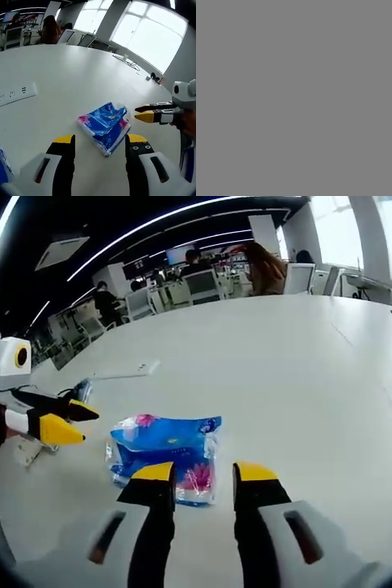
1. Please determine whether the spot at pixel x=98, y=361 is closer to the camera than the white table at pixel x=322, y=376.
No
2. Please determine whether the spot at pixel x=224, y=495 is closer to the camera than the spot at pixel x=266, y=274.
Yes
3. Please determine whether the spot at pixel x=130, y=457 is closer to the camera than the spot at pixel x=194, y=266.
Yes
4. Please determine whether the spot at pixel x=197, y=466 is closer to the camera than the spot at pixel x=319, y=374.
Yes
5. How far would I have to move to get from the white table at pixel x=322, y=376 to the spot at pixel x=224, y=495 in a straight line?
0.226 m
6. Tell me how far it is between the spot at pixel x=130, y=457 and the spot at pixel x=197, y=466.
0.083 m
